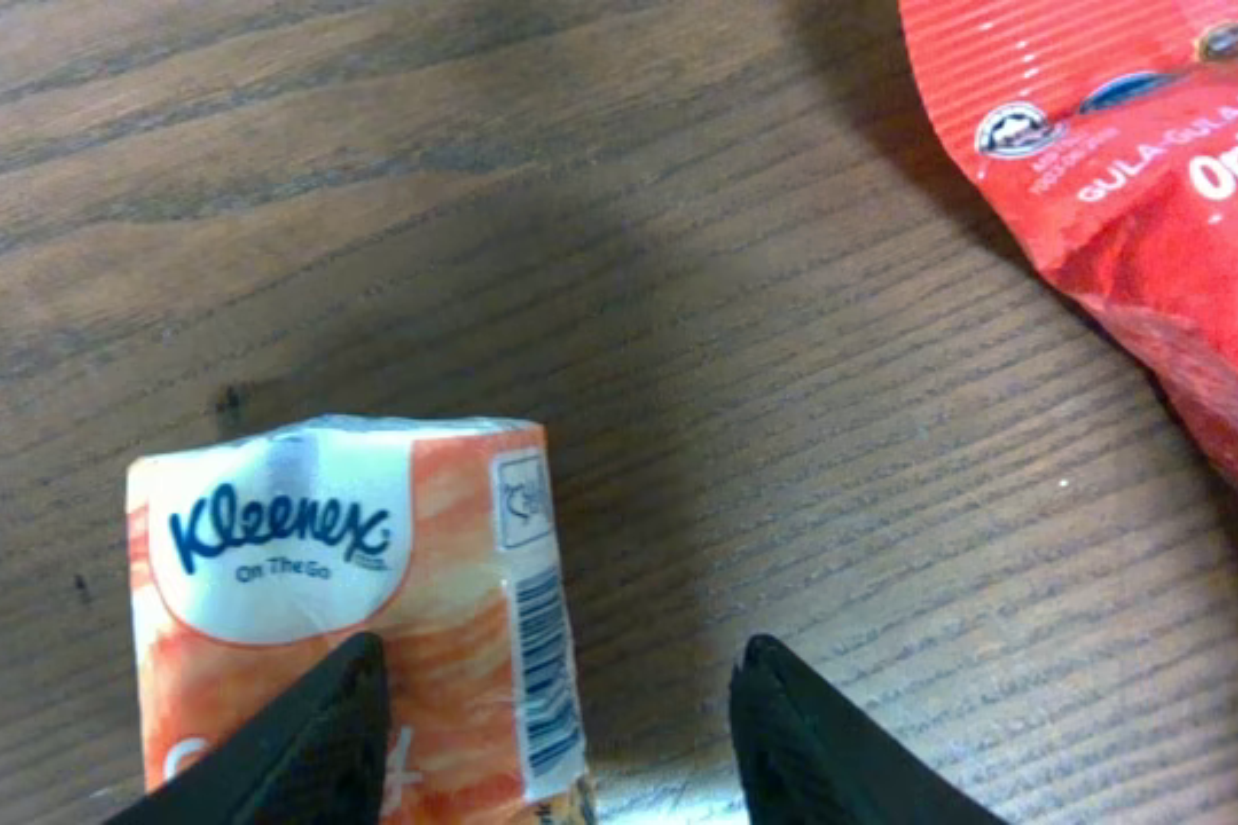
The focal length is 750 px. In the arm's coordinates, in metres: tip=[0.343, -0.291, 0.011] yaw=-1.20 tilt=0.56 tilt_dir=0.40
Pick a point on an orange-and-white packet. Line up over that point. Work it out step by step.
Orange-and-white packet: at (331, 528)
Spot straight below the gripper: (546, 676)
Offset right in the picture ≈ -0.025 m
Offset up in the picture ≈ 0.019 m
Picture right, in the arm's axes = (cos(yaw), sin(yaw)) = (cos(-1.20), sin(-1.20)) = (0.362, -0.932)
Picture up, in the arm's axes = (-sin(yaw), cos(yaw)) = (0.932, 0.362)
Move = offset right × picture right + offset up × picture up = -0.025 × (0.362, -0.932) + 0.019 × (0.932, 0.362) = (0.009, 0.030) m
Goal = tip + move = (0.343, -0.291) + (0.009, 0.030) = (0.352, -0.261) m
Length of the move = √(0.009² + 0.030²) = 0.031 m
Already lined up (within 0.02 m)? 0.031 ≥ 0.02, so no
